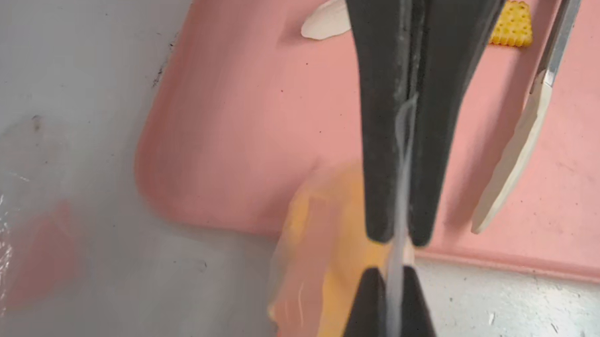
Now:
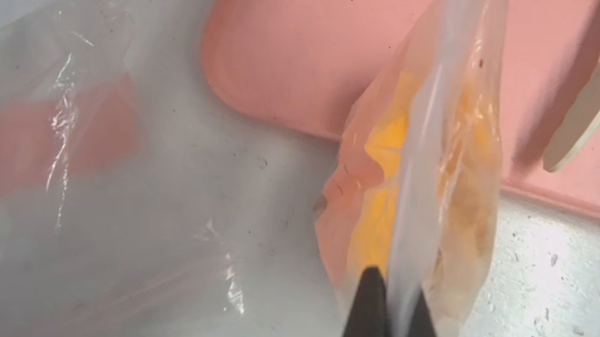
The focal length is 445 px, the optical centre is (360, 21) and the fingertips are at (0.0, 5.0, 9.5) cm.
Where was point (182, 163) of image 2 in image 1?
[122, 278]
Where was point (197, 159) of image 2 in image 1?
[137, 272]
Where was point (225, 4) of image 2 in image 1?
[159, 115]
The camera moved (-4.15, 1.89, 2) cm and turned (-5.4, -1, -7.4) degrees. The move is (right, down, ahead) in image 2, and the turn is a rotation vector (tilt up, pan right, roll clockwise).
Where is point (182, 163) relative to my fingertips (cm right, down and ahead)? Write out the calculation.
Same point in image 1: (122, 278)
Lens distortion: small
Corrected for the turn = (122, 278) rotated by (5.4, 1, 7.4) degrees = (115, 193)
Parallax in x = 115 − 182 = -67 px
Pixels from centre = 115 − 360 = -245 px
Depth = (focal length × move right − pixels from centre × move ahead) ÷ parallax = (445 × (-4.15) − (-245) × 2) ÷ (-67) = (-1846.75 − (-490)) ÷ (-67) = -1356.75 ÷ (-67) = 20.2 cm
Right of the camera ≈ -8.2 cm
Down from the camera ≈ 6.1 cm
Offset = (right, down, depth) − fingertips = (-8.2, 6.1, 20.2) − (0.0, 5.0, 9.5) = (-8.2, 1.1, 10.7) cm
If I closed now, would that point be between the fingertips? no
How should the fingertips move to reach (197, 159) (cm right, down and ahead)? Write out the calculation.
Same point in image 1: (137, 272)
Lens distortion: small
Corrected for the turn = (137, 272) rotated by (5.4, 1, 7.4) degrees = (130, 189)
Parallax in x = 130 − 197 = -67 px
Pixels from centre = 130 − 360 = -230 px
Depth = (focal length × move right − pixels from centre × move ahead) ÷ parallax = (445 × (-4.15) − (-230) × 2) ÷ (-67) = (-1846.75 − (-460)) ÷ (-67) = -1386.75 ÷ (-67) = 20.7 cm
Right of the camera ≈ -7.7 cm
Down from the camera ≈ 6.1 cm
Offset = (right, down, depth) − fingertips = (-7.7, 6.1, 20.7) − (0.0, 5.0, 9.5) = (-7.7, 1.1, 11.2) cm
If I closed now, would that point be between the fingertips? no
